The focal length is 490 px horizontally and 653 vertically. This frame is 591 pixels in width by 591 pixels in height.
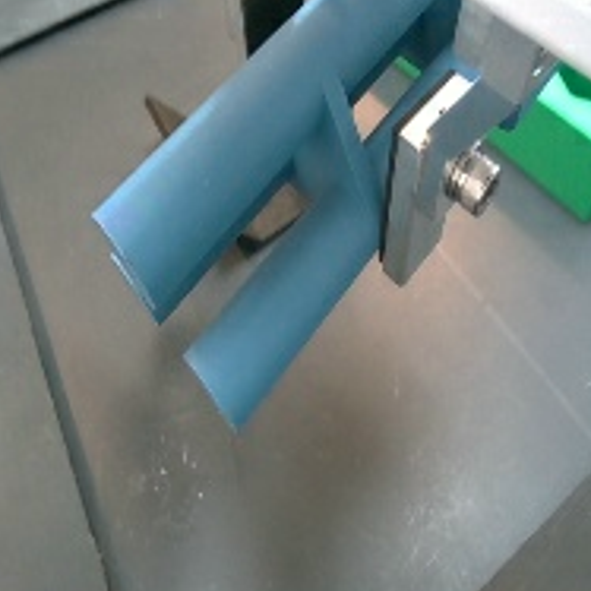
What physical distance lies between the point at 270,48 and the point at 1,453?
8.87 inches

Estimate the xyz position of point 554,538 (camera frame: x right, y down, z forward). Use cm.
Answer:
(12.6, 8.9, 23.7)

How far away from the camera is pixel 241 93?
4.45 inches

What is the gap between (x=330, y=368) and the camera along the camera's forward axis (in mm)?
303

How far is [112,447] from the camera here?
0.289 m

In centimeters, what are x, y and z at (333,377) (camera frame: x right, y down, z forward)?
(2.3, 3.7, 30.0)

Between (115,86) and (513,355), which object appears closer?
(513,355)

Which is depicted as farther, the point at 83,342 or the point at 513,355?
the point at 83,342

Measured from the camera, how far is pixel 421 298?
32.0 centimetres

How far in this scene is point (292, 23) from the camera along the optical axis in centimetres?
12.1

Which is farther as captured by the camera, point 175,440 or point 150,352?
point 150,352

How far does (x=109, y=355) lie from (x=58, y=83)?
0.765 feet

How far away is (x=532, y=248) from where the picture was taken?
0.332 meters

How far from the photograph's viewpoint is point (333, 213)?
12.7cm

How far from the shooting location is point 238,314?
0.121 meters

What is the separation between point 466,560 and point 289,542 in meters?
0.091

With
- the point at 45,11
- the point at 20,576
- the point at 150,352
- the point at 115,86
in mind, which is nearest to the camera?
the point at 20,576

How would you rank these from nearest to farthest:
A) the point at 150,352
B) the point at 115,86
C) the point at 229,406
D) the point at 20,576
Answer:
the point at 229,406 < the point at 20,576 < the point at 150,352 < the point at 115,86

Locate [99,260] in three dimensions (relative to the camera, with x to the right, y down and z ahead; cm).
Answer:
(-13.8, -1.9, 35.1)

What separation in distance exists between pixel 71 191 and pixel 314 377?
0.224 metres

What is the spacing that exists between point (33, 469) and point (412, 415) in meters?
0.206

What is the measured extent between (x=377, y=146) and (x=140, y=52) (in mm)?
390

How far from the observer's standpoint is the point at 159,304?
0.111m
